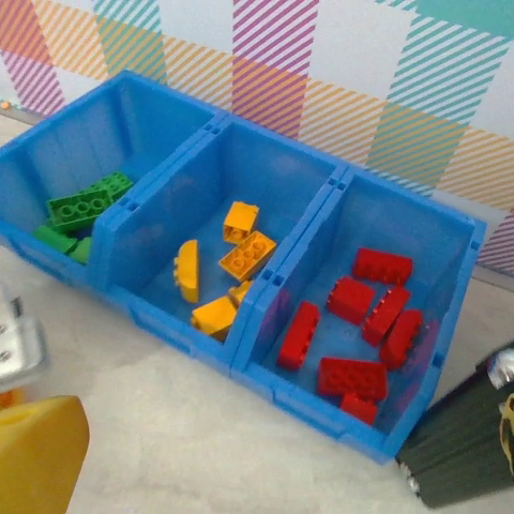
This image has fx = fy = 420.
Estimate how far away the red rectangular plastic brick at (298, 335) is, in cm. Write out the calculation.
Real span: about 6.9 cm
Opposite edges: (286, 369), (311, 304)
Span in the image = sqrt((311 - 286)^2 + (369 - 304)^2) = 70 px
Depth = focal length * real span / span in the image = 420 * 6.9 / 70 = 41.4 cm
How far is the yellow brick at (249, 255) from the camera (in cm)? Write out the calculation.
Real span: about 6.0 cm
Opposite edges: (231, 272), (269, 238)
Span in the image = sqrt((269 - 231)^2 + (272 - 238)^2) = 51 px
Depth = focal length * real span / span in the image = 420 * 6.0 / 51 = 49.4 cm
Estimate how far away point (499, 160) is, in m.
0.44
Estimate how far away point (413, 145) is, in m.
0.47
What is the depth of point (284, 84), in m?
0.47
